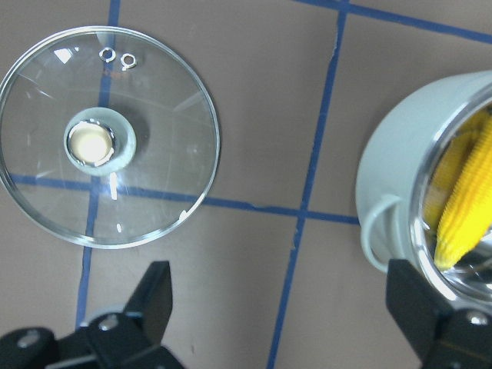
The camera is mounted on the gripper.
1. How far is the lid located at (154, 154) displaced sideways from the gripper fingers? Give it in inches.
Left by 4.9 in.
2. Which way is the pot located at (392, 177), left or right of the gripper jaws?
Right.
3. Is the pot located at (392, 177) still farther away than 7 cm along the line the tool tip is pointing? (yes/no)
Yes.
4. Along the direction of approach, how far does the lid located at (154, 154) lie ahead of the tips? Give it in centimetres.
24.5 cm.
